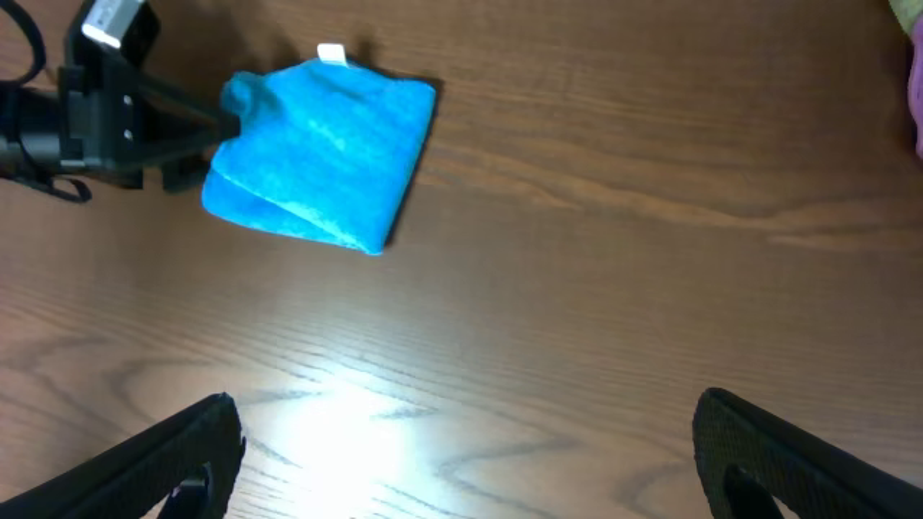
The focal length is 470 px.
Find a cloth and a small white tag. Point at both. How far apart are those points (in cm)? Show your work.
Cloth: at (309, 178), depth ≈ 36.6 cm
Small white tag: at (332, 52), depth ≈ 37.7 cm
Offset in the image plane ≈ 10.5 cm
Depth offset = 37.7 − 36.6 = 1.1 cm
Straight-line distance = √(offset in the image plane² + depth offset²) = √(10.5² + 1.1²) = 10.6 cm
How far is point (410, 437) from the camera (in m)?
0.381
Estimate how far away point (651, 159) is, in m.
0.362
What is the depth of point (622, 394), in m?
0.361
